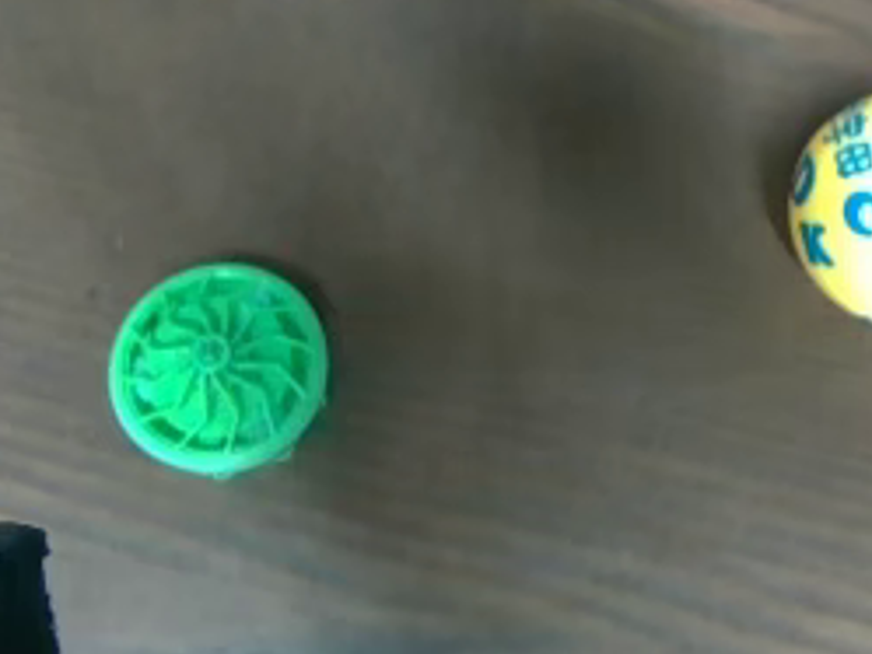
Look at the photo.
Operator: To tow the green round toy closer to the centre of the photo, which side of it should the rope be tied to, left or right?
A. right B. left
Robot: A.
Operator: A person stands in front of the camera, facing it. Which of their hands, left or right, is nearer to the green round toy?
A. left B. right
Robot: B.
